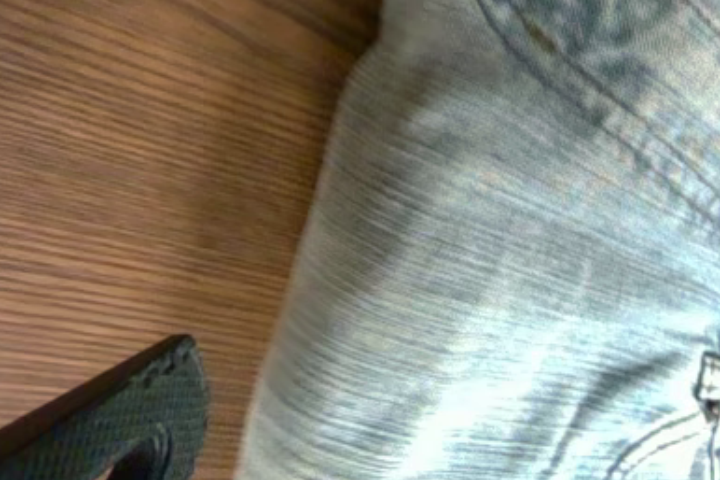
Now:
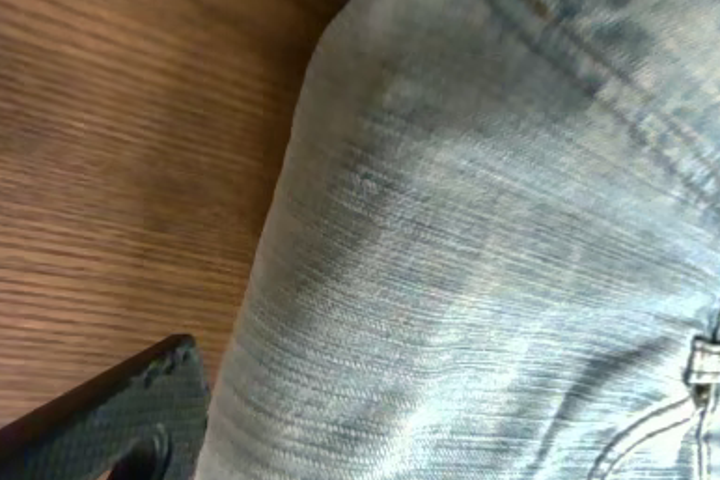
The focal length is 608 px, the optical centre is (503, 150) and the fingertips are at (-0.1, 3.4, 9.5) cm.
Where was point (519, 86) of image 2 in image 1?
[531, 116]
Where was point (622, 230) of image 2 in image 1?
[630, 249]
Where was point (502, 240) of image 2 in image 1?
[517, 256]
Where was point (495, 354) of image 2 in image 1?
[511, 364]
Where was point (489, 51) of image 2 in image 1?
[504, 84]
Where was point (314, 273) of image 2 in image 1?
[345, 285]
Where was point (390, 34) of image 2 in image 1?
[414, 70]
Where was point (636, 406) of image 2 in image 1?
[648, 418]
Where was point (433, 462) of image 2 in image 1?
[454, 463]
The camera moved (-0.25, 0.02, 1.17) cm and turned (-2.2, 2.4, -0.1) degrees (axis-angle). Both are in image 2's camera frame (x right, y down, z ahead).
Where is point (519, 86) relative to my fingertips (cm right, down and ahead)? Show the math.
Same point in image 1: (531, 116)
Lens distortion: small
With the camera's turn undone = (531, 116) rotated by (2.2, -2.4, 0.1) degrees = (506, 93)
Disparity in x = 506 - 519 = -13 px
Pixels from centre = 506 - 503 = 3 px
Depth = (focal length * move right - pixels from centre * move ahead) / disparity = (608 * (-0.25) - 3 * 1.17) / (-13) = (-152 - 3.51) / (-13) = -155.51 / (-13) = 12.0 cm
Right of the camera = (x - centre x) * depth / focal length = (519 - 503) * 12.0 / 608 = 0.3 cm
Down from the camera = (y - centre y) * depth / focal length = (86 - 150) * 12.0 / 608 = -1.3 cm
From the fingertips = (right, down, depth) - fingertips = (0.3, -1.3, 12.0) - (-0.1, 3.4, 9.5) = (0.4, -4.7, 2.5) cm
Between the fingers? no
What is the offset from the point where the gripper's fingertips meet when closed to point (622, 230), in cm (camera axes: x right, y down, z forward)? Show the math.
Same point in image 1: (630, 249)
Lens distortion: small
With the camera's turn undone = (630, 249) rotated by (2.2, -2.4, 0.1) degrees = (603, 225)
Disparity in x = 603 - 622 = -19 px
Pixels from centre = 603 - 503 = 100 px
Depth = (focal length * move right - pixels from centre * move ahead) / disparity = (608 * (-0.25) - 100 * 1.17) / (-19) = (-152 - 117) / (-19) = -269 / (-19) = 14.2 cm
Right of the camera = (x - centre x) * depth / focal length = (622 - 503) * 14.2 / 608 = 2.8 cm
Down from the camera = (y - centre y) * depth / focal length = (230 - 150) * 14.2 / 608 = 1.9 cm
From the fingertips = (right, down, depth) - fingertips = (2.8, 1.9, 14.2) - (-0.1, 3.4, 9.5) = (2.9, -1.5, 4.7) cm
Between the fingers? no
